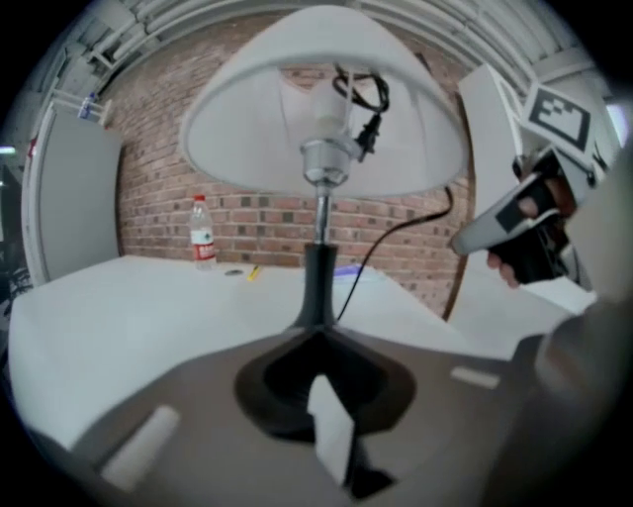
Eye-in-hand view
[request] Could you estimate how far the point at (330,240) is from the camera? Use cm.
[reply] approx. 59.7 cm
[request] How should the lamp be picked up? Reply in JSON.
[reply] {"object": "lamp", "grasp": "the dark stem", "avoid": "squeezing the shade or pulling the cord", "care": "keep it upright and lift gently"}
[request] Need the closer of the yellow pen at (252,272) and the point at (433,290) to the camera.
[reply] the yellow pen at (252,272)
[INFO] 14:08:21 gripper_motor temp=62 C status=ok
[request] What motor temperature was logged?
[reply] 62 C
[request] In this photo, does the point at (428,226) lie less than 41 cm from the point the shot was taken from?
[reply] no
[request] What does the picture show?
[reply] A table lamp with a white shade and dark base stands by a white table in front of a brick wall, with a plastic bottle behind it and a hand holding a gripper device at the right.
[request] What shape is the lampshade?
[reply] The lampshade is a rounded cone that widens towards the bottom.
